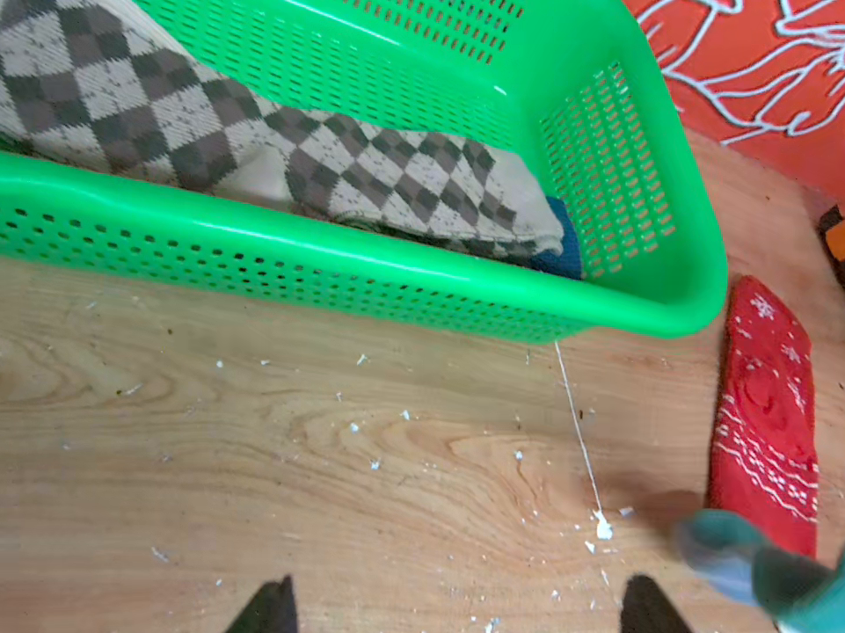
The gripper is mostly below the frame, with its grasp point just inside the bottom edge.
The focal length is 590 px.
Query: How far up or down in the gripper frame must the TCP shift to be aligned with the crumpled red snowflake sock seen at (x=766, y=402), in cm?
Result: 17.0 cm down
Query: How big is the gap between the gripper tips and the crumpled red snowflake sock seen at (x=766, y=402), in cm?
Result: 38.1 cm
